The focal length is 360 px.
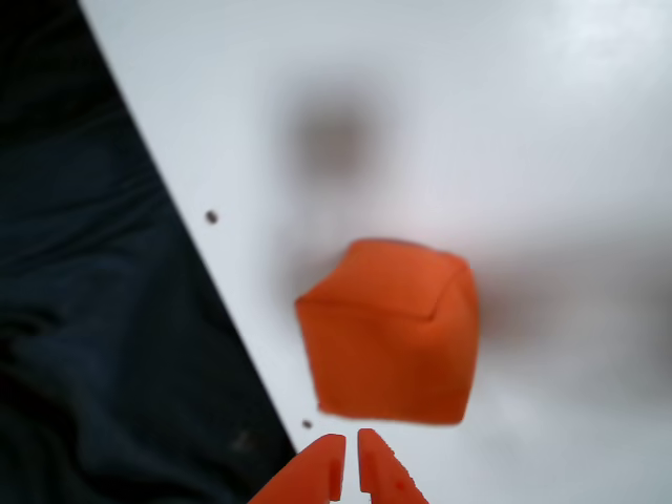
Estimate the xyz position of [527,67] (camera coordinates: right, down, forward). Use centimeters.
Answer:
(7.4, -7.2, 13.9)

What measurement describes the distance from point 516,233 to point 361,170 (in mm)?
79

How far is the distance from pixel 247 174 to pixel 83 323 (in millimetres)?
217

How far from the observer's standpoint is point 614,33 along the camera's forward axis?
128mm

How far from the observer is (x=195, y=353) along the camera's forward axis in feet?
1.018

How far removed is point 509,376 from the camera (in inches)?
8.25

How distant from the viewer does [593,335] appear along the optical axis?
7.31 inches

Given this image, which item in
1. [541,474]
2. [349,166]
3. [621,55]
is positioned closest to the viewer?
[621,55]

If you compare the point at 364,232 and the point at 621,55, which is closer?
the point at 621,55

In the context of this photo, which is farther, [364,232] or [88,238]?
[88,238]

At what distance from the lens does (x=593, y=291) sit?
176mm

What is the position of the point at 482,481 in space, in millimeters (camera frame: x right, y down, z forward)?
(103, 156, 254)

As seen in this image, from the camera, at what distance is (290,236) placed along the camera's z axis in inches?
8.16

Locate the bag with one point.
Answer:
(394, 330)

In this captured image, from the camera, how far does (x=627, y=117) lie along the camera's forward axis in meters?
0.140

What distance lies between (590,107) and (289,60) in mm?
125

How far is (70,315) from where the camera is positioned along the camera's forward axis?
0.302 m
